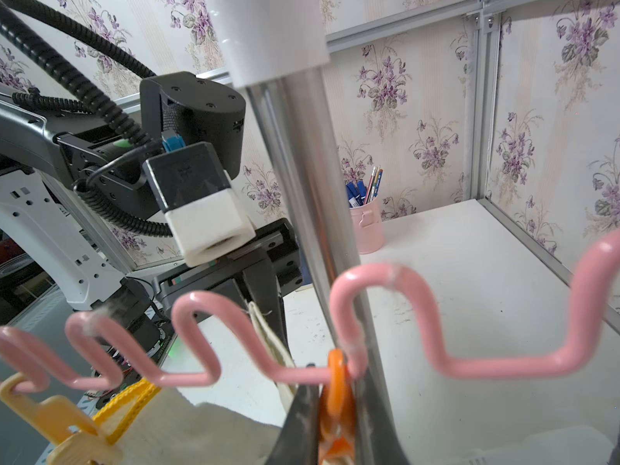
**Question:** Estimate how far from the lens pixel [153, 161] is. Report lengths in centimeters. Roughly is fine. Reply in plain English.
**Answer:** Pixel [153, 161] lies at roughly 12 centimeters from the camera.

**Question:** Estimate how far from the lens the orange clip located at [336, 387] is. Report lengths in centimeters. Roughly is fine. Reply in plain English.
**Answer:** The orange clip located at [336, 387] lies at roughly 8 centimeters from the camera.

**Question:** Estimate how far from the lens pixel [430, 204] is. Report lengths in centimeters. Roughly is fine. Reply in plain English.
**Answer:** Pixel [430, 204] lies at roughly 71 centimeters from the camera.

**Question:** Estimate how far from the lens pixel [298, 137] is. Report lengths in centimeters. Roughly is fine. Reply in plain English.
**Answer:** Pixel [298, 137] lies at roughly 7 centimeters from the camera.

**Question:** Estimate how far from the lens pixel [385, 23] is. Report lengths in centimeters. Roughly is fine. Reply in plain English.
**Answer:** Pixel [385, 23] lies at roughly 49 centimeters from the camera.

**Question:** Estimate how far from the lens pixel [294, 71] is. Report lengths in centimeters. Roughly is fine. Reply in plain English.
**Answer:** Pixel [294, 71] lies at roughly 6 centimeters from the camera.

